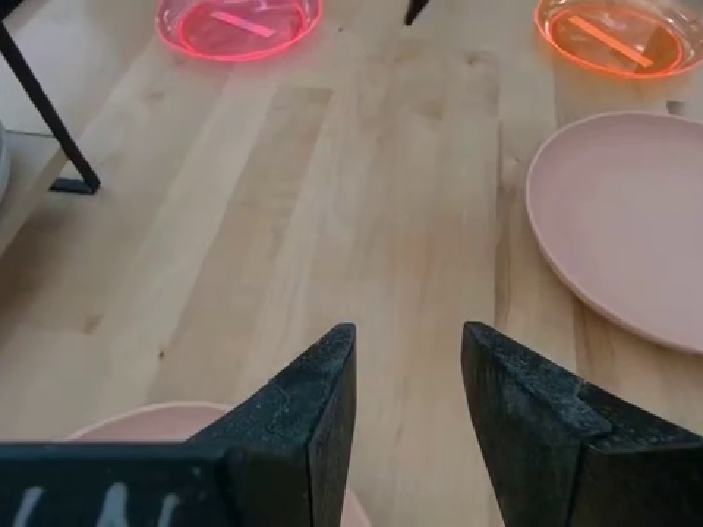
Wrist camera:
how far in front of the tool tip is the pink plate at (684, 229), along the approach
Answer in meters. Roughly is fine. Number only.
0.21
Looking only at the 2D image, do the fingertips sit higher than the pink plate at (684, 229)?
no
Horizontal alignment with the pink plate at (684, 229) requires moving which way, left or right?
right
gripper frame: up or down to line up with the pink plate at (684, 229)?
down
